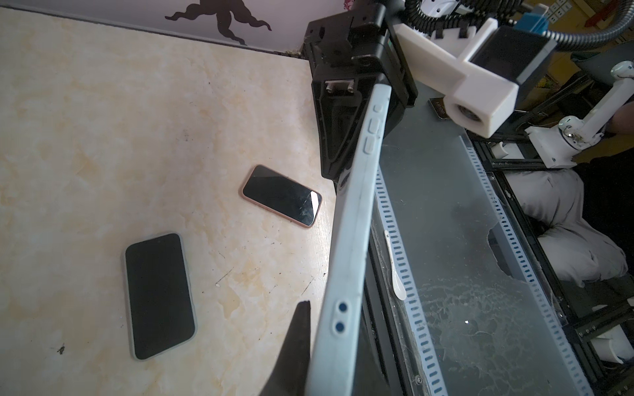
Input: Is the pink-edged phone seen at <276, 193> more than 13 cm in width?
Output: Nope
